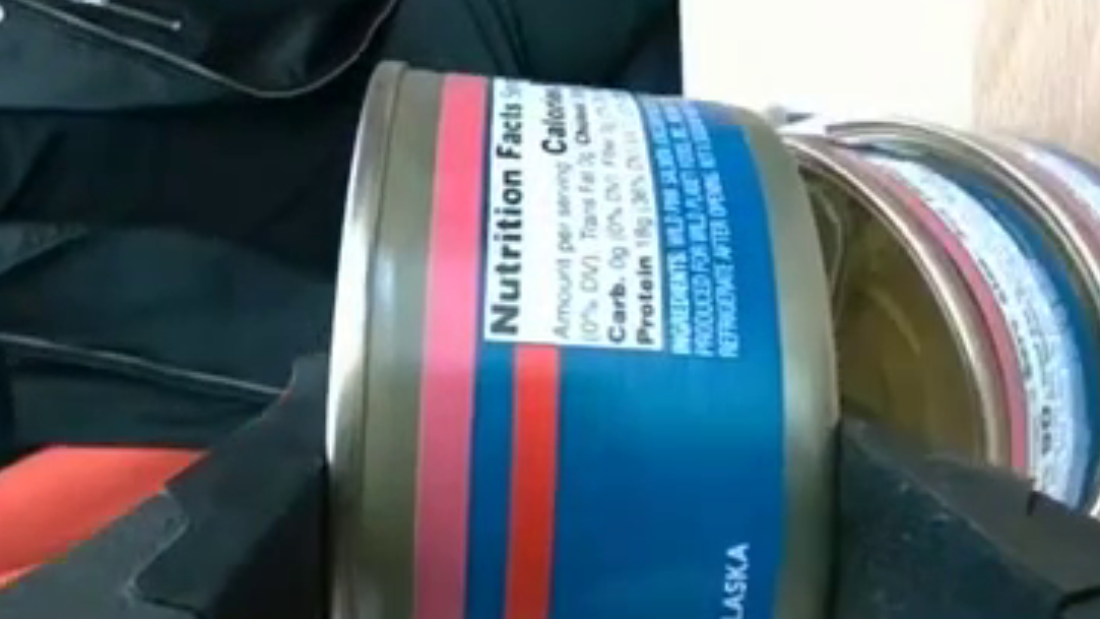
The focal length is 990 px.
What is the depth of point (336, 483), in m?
0.08
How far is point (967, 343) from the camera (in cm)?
11.8
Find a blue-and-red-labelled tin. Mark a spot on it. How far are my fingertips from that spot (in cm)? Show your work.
Where the fingertips would meet: at (567, 409), depth ≈ 10.9 cm
Blue-and-red-labelled tin: at (583, 367), depth ≈ 8.5 cm
Forward = object depth - fingertip depth = 8.5 - 10.9 = -2.4 cm
Right of the fingertips ≈ -0.1 cm
Down from the fingertips ≈ -0.8 cm
Straight-line distance = √(forward² + right² + down²) = √((-2.4)² + (-0.1)² + (-0.8)²) = 2.5 cm
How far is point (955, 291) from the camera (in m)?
0.12
